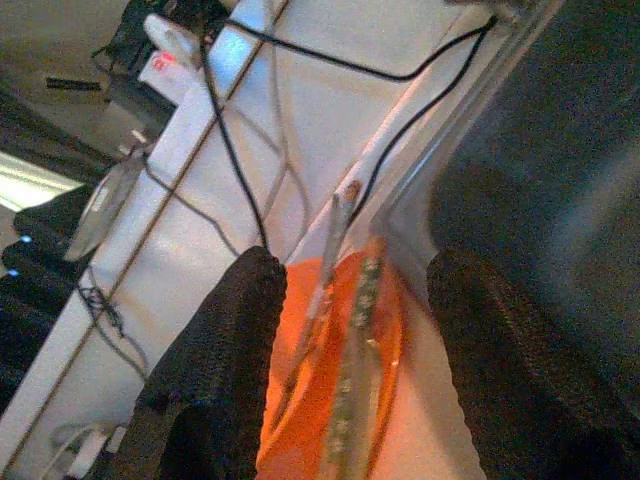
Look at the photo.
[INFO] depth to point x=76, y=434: 22.5 inches.
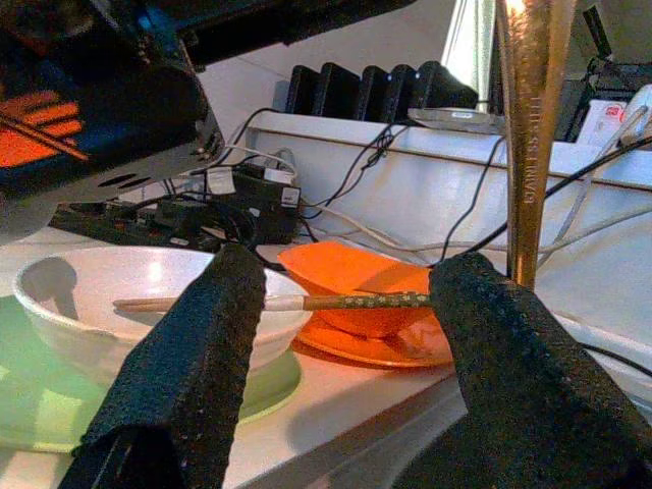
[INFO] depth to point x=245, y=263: 3.8 inches.
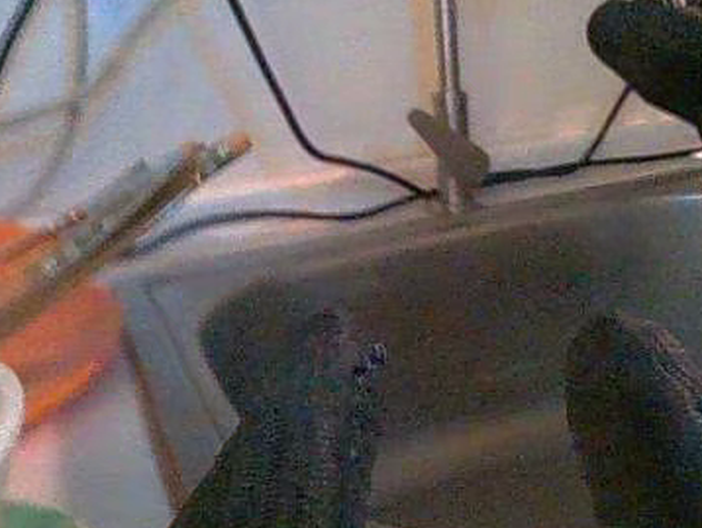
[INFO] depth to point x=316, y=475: 2.7 inches.
